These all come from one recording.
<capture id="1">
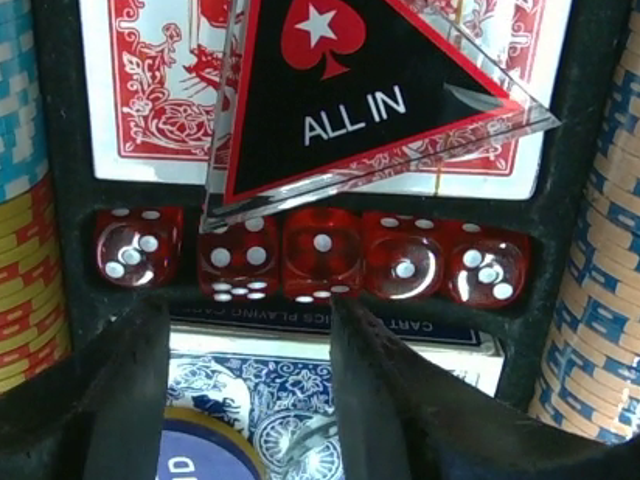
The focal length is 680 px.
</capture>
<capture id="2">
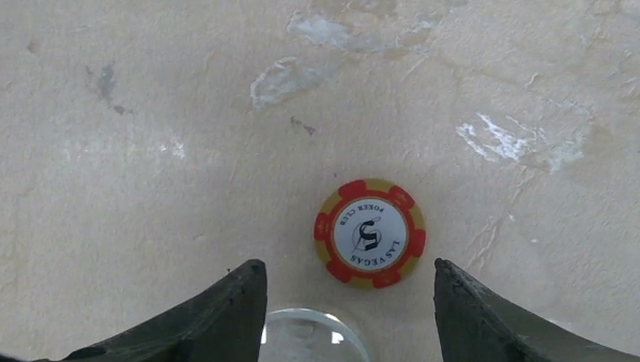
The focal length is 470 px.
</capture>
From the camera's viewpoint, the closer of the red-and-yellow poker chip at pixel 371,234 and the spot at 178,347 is the spot at 178,347.
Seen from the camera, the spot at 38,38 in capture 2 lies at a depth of 17 centimeters.
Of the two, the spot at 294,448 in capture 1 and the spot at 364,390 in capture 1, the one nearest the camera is the spot at 364,390 in capture 1.
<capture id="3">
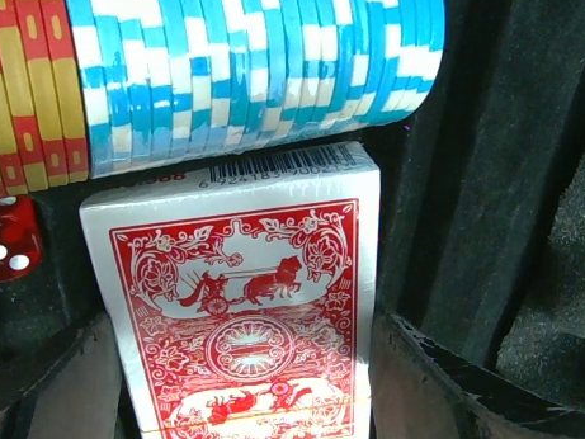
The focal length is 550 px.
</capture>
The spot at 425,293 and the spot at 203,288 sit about 6 centimeters from each other.
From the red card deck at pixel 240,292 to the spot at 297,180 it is 3 centimeters.
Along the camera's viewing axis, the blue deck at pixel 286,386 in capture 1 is 16 centimeters out.
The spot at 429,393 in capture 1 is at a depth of 9 centimeters.
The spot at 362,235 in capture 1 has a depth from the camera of 15 centimeters.
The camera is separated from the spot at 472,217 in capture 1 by 15 centimeters.
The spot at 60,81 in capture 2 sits 17 centimeters from the camera.
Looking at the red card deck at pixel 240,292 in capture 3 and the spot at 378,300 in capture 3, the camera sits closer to the red card deck at pixel 240,292 in capture 3.
